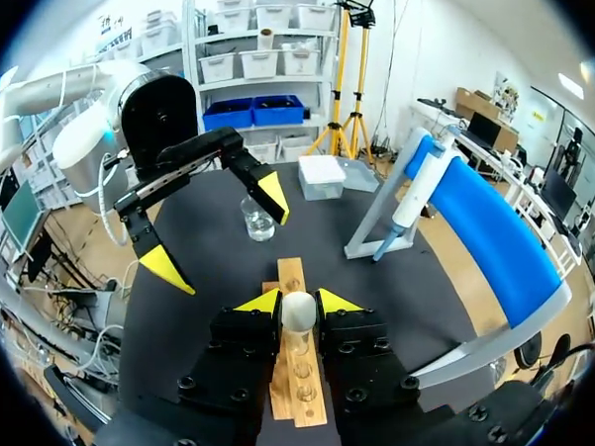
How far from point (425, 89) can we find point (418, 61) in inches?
16.08

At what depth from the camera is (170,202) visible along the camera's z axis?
0.540 m

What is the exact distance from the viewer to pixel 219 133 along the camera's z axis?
0.172 meters

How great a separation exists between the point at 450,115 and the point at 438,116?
0.145m

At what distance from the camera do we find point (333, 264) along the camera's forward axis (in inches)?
15.99

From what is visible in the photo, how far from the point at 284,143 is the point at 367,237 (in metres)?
1.746

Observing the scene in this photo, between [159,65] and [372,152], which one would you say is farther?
[372,152]

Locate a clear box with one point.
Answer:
[325, 175]

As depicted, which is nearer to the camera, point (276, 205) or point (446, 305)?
point (276, 205)

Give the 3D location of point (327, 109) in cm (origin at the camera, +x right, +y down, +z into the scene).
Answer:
(29.8, -114.8, 187.7)

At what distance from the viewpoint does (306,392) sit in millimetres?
179

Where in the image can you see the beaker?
(257,219)

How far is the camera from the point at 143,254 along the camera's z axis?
10.9cm

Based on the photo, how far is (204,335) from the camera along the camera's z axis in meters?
0.295

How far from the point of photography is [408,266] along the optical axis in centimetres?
39.4

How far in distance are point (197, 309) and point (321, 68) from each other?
2.079 m

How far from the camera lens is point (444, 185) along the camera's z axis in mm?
208

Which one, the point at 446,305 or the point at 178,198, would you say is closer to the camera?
the point at 446,305

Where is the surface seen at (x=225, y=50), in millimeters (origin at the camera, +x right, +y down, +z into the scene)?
(-695, -1616, 1385)
